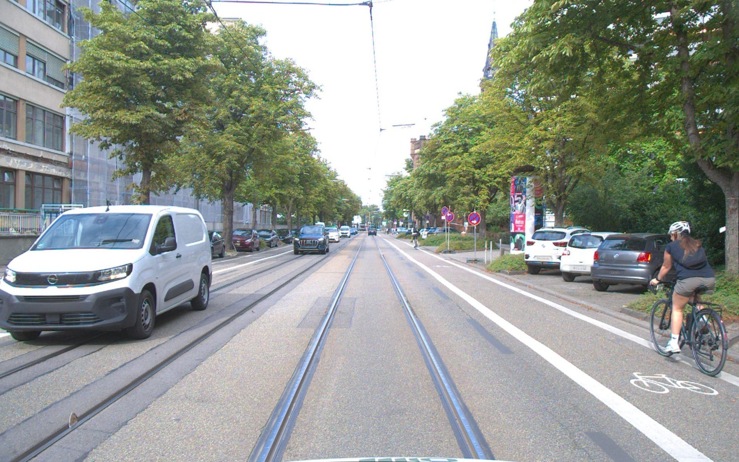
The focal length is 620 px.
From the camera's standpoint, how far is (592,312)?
39.7ft

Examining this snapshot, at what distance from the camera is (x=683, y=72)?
13.9 metres

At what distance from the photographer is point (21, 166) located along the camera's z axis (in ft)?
127

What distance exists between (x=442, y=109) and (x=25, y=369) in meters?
42.4

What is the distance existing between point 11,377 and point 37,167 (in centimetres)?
3904

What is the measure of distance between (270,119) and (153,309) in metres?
26.7

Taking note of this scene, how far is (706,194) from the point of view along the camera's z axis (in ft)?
68.6

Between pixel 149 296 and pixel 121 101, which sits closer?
pixel 149 296

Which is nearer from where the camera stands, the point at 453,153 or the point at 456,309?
the point at 456,309

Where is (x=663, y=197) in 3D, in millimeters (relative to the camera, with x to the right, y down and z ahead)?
(13231, -1315, 28519)

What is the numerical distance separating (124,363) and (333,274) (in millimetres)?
13782

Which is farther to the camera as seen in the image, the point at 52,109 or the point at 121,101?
the point at 52,109

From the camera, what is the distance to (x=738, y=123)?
12.4m

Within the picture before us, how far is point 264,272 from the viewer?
71.3ft

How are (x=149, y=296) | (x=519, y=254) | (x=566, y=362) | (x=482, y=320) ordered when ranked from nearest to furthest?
(x=566, y=362)
(x=149, y=296)
(x=482, y=320)
(x=519, y=254)

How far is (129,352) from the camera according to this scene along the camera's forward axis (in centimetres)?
761

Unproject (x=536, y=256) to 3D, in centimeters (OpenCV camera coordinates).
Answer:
(557, 96, 2146)

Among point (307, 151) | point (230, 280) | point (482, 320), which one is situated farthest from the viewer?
point (307, 151)

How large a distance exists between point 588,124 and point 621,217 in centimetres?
750

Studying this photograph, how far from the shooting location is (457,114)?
45.1m

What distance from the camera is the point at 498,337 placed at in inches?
354

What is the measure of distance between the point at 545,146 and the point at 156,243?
18.1 m

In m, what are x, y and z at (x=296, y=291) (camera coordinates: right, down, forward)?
(-1.90, 1.47, 14.93)
